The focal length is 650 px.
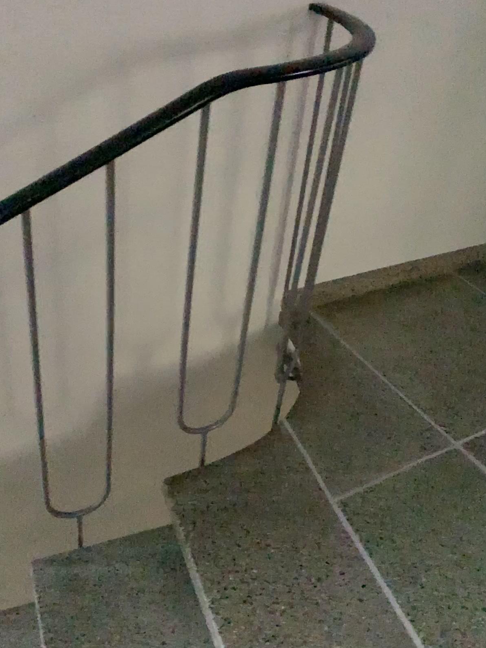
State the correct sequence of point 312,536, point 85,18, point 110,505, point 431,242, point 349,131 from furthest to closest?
point 431,242 → point 110,505 → point 349,131 → point 312,536 → point 85,18

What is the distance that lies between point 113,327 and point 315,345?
664 mm

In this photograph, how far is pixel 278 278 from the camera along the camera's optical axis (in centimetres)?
202

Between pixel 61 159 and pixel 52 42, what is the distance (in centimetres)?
25

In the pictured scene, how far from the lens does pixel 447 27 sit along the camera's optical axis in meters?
1.85

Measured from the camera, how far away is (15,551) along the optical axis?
2113 mm

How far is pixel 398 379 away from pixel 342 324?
0.29 meters

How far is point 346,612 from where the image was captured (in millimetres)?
1288

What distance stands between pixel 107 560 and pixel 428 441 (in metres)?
0.86

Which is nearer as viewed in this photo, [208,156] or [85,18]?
[85,18]

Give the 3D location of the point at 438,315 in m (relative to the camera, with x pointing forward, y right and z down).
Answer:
(2.21, 0.66, -0.03)

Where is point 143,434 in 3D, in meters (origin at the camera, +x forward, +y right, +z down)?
(2.13, -0.32, 0.36)

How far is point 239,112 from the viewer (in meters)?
1.68

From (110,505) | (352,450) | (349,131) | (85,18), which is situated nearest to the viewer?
(85,18)

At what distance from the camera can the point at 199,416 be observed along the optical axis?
7.22 feet

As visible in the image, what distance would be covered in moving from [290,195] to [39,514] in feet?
4.18

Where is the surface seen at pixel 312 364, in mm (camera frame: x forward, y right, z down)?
(1959, 208, 121)

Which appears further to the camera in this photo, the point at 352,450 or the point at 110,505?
the point at 110,505

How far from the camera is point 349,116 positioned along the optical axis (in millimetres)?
1813

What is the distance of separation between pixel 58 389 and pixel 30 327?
0.25 metres

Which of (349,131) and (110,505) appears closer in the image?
(349,131)

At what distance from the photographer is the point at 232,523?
4.71 ft

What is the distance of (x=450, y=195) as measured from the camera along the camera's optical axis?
2.28m
